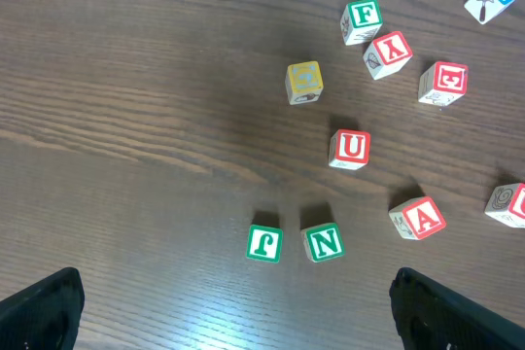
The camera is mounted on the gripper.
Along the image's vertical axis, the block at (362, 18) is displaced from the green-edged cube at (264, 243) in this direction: up.
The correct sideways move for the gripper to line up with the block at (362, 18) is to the right.
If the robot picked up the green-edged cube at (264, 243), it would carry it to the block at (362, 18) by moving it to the right in the frame.
